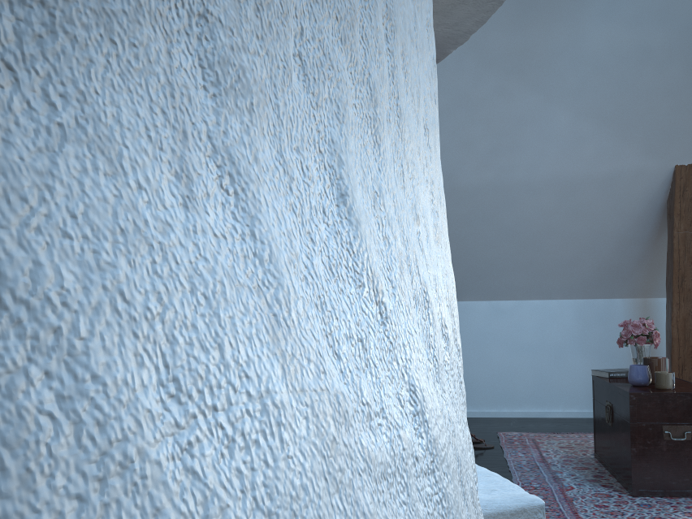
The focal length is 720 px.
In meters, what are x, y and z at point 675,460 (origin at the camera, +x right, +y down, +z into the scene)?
(1.54, 0.94, 3.32)

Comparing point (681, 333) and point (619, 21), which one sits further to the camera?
point (681, 333)

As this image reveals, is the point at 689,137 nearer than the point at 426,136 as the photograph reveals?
No

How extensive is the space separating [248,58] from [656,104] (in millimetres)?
5042

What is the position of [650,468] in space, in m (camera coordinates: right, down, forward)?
(1.43, 0.98, 3.33)

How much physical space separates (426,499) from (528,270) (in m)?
5.54

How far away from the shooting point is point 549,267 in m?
5.62

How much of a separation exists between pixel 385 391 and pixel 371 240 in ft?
0.24

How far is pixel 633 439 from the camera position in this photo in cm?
335

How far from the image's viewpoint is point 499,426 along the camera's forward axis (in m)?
5.39

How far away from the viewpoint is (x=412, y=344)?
34 cm

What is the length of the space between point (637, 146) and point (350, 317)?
5.13 m

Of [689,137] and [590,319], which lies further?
[590,319]

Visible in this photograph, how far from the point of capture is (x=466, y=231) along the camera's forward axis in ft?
18.0

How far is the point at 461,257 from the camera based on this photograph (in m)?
5.65

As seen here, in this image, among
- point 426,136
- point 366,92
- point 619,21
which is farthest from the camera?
point 619,21

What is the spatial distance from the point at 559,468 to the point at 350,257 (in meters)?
4.01

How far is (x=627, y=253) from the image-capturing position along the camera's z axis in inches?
215

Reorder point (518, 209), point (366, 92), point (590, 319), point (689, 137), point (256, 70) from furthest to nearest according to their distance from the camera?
point (590, 319)
point (518, 209)
point (689, 137)
point (366, 92)
point (256, 70)

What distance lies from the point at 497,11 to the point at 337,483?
4.66m

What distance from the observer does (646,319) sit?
13.2ft

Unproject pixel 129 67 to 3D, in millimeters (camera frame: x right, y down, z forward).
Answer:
(-57, -50, 192)

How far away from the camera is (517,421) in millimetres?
5565
